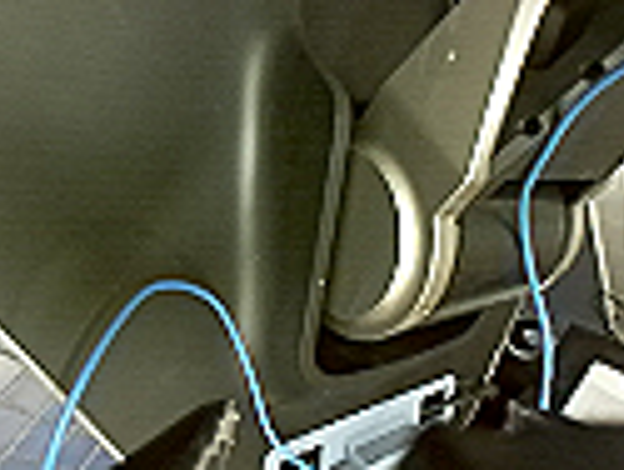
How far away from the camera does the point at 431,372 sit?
415mm

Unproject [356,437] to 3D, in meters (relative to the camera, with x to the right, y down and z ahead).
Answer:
(0.036, 0.162, 0.357)

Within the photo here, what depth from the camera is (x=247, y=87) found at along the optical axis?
244 mm

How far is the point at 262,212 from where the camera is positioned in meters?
0.257

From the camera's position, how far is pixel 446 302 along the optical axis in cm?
24.5

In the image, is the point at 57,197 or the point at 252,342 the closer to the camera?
the point at 57,197

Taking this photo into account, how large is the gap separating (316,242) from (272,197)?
0.120 feet

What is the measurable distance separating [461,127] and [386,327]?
109 mm

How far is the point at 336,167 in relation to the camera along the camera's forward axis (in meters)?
0.242

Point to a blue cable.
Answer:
(177, 287)

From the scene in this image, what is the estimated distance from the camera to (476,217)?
0.238 meters

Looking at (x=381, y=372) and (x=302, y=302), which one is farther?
(x=381, y=372)

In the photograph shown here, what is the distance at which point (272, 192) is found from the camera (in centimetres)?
25.5

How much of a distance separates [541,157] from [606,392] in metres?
1.123

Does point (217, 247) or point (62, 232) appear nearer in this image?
point (62, 232)

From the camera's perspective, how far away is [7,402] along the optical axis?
1.645ft

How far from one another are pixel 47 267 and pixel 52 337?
34mm

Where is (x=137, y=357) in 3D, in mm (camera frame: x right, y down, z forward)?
(-93, 65, 231)
